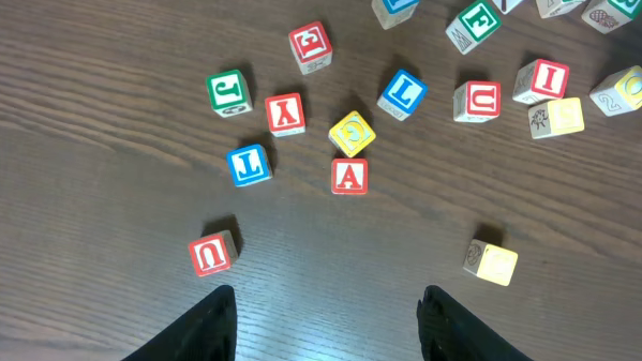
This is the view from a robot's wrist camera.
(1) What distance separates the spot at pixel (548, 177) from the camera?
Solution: ~33.1 cm
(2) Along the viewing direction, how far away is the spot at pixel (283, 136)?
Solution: ~32.8 cm
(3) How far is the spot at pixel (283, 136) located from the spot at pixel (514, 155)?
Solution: ~22.2 cm
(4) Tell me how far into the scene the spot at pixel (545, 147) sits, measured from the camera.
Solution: ~33.1 cm
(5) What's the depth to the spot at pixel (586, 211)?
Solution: ~33.1 cm
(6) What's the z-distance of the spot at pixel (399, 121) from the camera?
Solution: ~33.0 cm
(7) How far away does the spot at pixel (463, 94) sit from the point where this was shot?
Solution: ~30.8 cm
